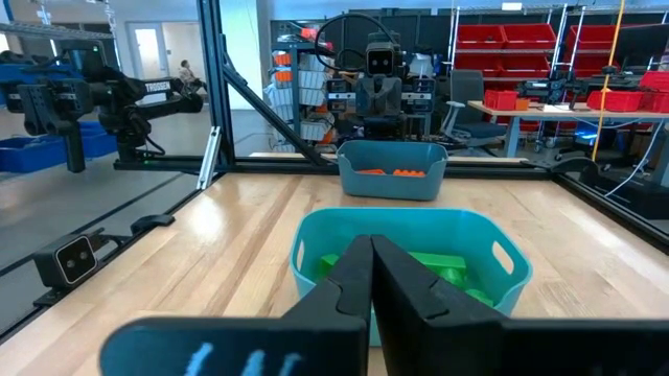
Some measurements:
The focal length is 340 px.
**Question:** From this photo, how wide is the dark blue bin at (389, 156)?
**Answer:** 18.0 cm

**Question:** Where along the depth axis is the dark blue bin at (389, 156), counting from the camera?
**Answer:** 70.2 cm

